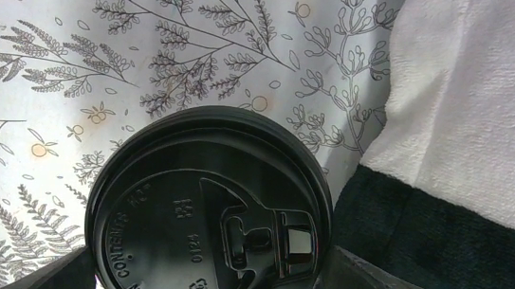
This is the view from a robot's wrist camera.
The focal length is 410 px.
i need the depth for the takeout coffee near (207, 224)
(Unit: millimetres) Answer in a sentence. Its depth is about 139 millimetres.
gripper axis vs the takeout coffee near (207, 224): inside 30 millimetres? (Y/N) Y
